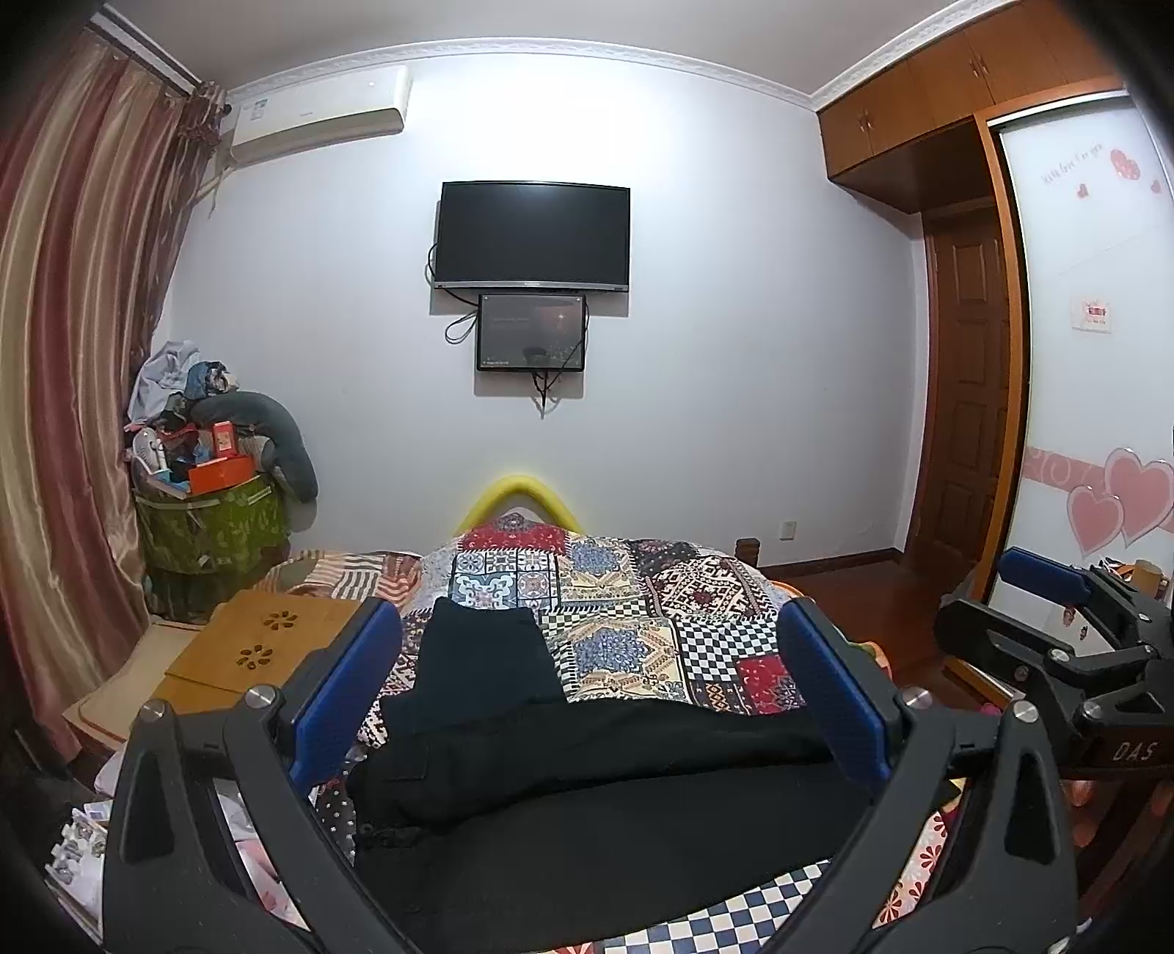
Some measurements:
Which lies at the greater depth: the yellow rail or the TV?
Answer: When the yellow rail and the TV are compared by camera distance, the farther is the yellow rail.
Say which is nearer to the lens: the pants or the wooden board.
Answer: Of the pants and the wooden board, the one in front from the camera's view is the pants.
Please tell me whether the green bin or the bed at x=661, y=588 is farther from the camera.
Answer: Out of the green bin and the bed, the one further from the camera is the green bin.
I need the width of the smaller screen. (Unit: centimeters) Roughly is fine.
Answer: From the image, the width of the smaller screen is estimated at 39 cm.
